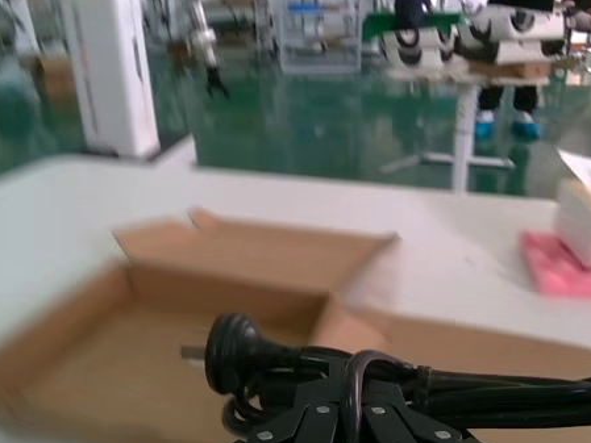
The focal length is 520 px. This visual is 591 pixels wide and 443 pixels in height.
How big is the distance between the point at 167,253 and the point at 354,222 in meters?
0.265

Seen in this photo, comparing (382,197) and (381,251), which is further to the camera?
(382,197)

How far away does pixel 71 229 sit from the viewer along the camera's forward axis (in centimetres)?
75.8

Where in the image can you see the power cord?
(540, 397)

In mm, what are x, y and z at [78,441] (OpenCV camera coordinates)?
(-164, 166, 410)

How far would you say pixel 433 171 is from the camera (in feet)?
8.977

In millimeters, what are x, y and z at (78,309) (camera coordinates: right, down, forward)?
(-204, 82, 504)

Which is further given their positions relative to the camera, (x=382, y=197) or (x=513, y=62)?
(x=513, y=62)

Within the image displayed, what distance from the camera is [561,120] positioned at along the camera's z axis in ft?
11.694

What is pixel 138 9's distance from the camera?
239.6 centimetres

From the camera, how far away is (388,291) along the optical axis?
0.564 meters

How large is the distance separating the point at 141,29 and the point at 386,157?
151.9cm

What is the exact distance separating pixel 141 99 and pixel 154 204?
1776mm

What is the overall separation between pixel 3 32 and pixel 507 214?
311.71 inches

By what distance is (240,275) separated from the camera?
523 millimetres

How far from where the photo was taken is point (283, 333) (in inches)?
20.19

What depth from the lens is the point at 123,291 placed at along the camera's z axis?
558 millimetres
